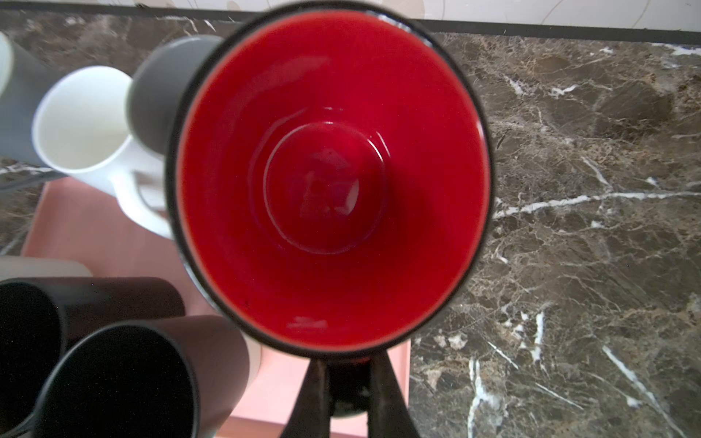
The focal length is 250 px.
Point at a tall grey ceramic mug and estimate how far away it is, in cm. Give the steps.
Location: (164, 75)
Opposite edges: (136, 139), (188, 36)
Size in the image = √((188 - 136)² + (139 - 36)²) = 115 px
True size ≈ 6.7 cm
Distance from the camera = focal length · true size / size in the image = 250 · 6.7 / 115 = 14.6 cm
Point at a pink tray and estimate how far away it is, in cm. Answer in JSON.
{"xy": [81, 230], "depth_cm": 25.2}
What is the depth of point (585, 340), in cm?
21.4
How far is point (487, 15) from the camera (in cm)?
30.0
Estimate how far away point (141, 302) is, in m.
0.193
